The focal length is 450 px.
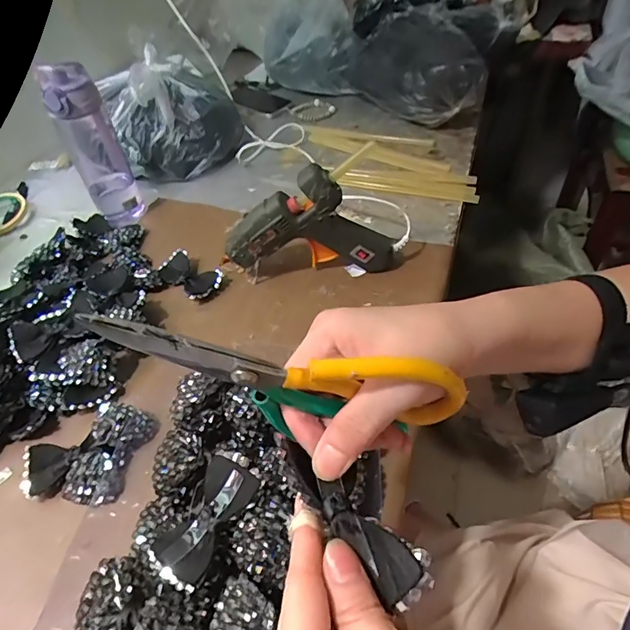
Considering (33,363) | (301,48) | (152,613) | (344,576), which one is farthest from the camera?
(301,48)

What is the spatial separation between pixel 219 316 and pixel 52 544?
0.898ft

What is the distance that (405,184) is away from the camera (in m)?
0.705

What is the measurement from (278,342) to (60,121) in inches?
16.39

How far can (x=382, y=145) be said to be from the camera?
2.545 ft

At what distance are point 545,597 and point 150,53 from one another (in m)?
0.936

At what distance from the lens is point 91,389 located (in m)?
0.463

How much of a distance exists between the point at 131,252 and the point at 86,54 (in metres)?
0.709

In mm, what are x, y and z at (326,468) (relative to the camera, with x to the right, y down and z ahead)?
(6, 75, 220)

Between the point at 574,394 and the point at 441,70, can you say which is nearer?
the point at 574,394

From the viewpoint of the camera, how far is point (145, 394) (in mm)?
477

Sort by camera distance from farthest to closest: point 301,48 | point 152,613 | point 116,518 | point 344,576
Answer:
point 301,48
point 116,518
point 152,613
point 344,576

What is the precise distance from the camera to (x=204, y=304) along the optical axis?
561 millimetres

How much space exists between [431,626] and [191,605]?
0.294 m

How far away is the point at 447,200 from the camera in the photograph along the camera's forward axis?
668 mm

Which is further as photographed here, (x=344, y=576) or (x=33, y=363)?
(x=33, y=363)

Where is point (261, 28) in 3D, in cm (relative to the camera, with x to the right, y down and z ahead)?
(-12.5, -67.6, 106.2)

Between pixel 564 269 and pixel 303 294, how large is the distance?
84.9 centimetres

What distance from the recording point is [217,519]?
0.333 metres

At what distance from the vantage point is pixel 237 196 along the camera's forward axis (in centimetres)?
73.3

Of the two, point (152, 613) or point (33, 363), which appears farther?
point (33, 363)

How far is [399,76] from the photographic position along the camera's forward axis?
31.69 inches

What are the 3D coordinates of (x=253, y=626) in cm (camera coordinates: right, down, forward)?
(-3.8, 19.4, 28.1)
